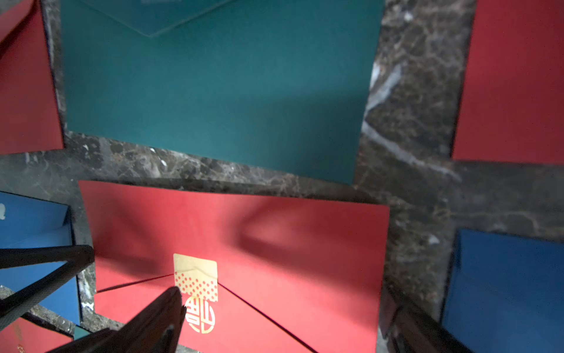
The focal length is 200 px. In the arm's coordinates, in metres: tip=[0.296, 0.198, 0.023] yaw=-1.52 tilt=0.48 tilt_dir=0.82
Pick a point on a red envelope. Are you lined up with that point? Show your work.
Red envelope: pixel (298, 253)
Spot straight below the gripper: (289, 277)
Offset right in the image: about 0.005 m
Offset up in the image: about 0.015 m
Image right, in the arm's axes = (cos(yaw), sin(yaw)) = (cos(-1.52), sin(-1.52)) = (0.051, -0.999)
Image up, in the arm's axes = (-sin(yaw), cos(yaw)) = (0.999, 0.051)
Move = offset right * image right + offset up * image up = 0.005 * (0.051, -0.999) + 0.015 * (0.999, 0.051) = (0.015, -0.004) m
New position = tip + move = (0.296, 0.198) + (0.015, -0.004) = (0.311, 0.194) m
Length of the move = sqrt(0.015^2 + (-0.004)^2) = 0.016 m
Lined up (within 0.02 m)? 0.016 < 0.02, so yes
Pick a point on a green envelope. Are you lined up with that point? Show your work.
Green envelope: pixel (241, 82)
Spot straight below the gripper: (289, 277)
Offset right in the image: about -0.028 m
Offset up in the image: about 0.099 m
Image right, in the arm's axes = (cos(yaw), sin(yaw)) = (cos(-1.52), sin(-1.52)) = (0.051, -0.999)
Image up, in the arm's axes = (-sin(yaw), cos(yaw)) = (0.999, 0.051)
Move = offset right * image right + offset up * image up = -0.028 * (0.051, -0.999) + 0.099 * (0.999, 0.051) = (0.097, 0.033) m
New position = tip + move = (0.296, 0.198) + (0.097, 0.033) = (0.393, 0.231) m
Length of the move = sqrt(0.097^2 + 0.033^2) = 0.102 m
Lined up (within 0.02 m)? 0.102 >= 0.02, so no
